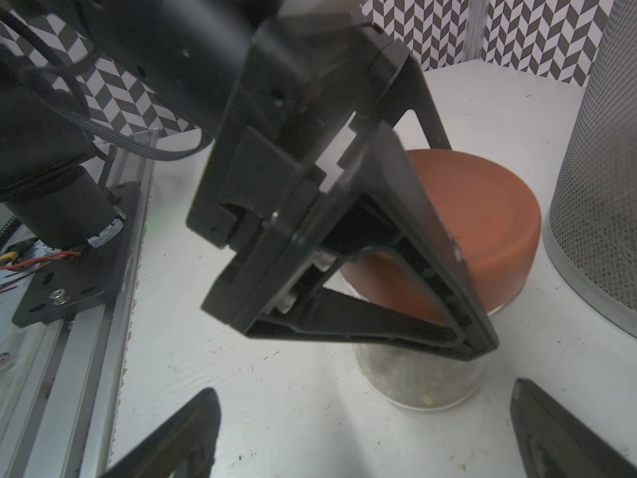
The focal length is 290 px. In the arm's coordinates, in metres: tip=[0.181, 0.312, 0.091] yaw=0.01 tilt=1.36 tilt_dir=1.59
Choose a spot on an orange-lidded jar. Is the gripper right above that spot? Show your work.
Orange-lidded jar: pixel (489, 221)
Spot straight below the gripper: (345, 469)
Error right in the image ≈ 0.057 m
Error up in the image ≈ 0.039 m
Image right, in the arm's axes = (cos(yaw), sin(yaw)) = (cos(0.01), sin(0.01)) = (1.000, 0.010)
Image up, in the arm's axes = (-sin(yaw), cos(yaw)) = (-0.010, 1.000)
Move = error right × image right + error up × image up = 0.057 × (1.000, 0.010) + 0.039 × (-0.010, 1.000) = (0.057, 0.040) m
New position = tip + move = (0.181, 0.312) + (0.057, 0.040) = (0.238, 0.352) m
Length of the move = √(0.057² + 0.040²) = 0.070 m
Lined up (within 0.02 m)? 0.070 ≥ 0.02, so no
